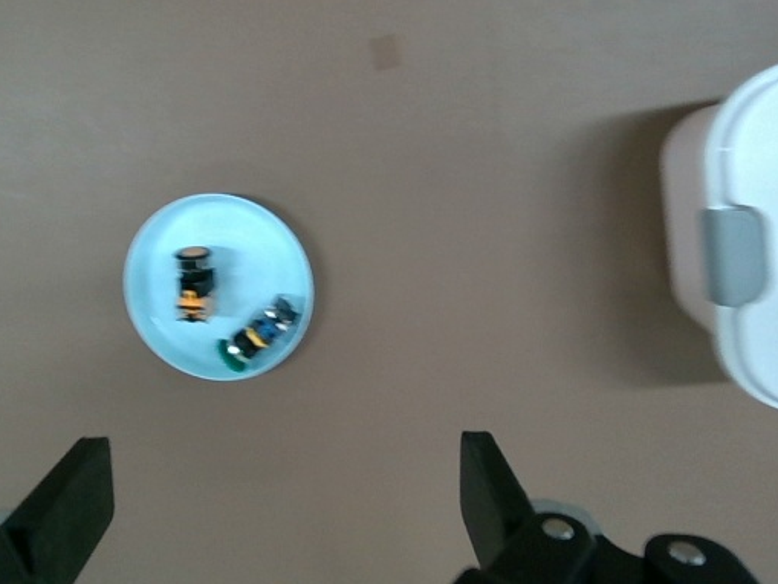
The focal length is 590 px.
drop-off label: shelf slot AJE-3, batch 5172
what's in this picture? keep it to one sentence a light blue round plate with two small toy figures on it sits on a plain greyish-brown surface, with a pale lidded container at the right edge and black gripper parts along the bottom.
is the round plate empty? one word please no
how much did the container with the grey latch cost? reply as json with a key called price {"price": "can't tell from the photo"}
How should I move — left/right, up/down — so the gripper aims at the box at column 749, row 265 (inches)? right: 11.3; up: 0.6
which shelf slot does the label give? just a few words slot AJE-3
